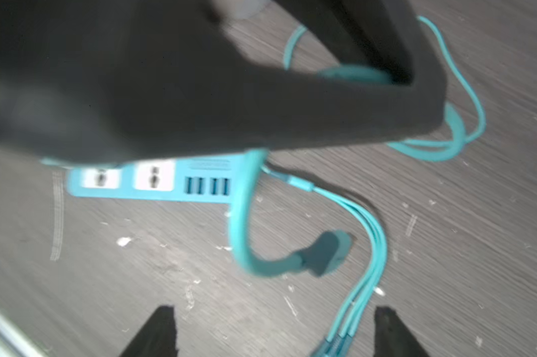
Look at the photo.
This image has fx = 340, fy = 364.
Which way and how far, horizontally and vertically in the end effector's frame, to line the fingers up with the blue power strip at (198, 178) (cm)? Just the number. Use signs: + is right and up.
-7.8, -7.1
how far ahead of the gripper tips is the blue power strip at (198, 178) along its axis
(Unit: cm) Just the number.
17.1
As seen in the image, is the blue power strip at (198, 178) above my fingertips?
yes
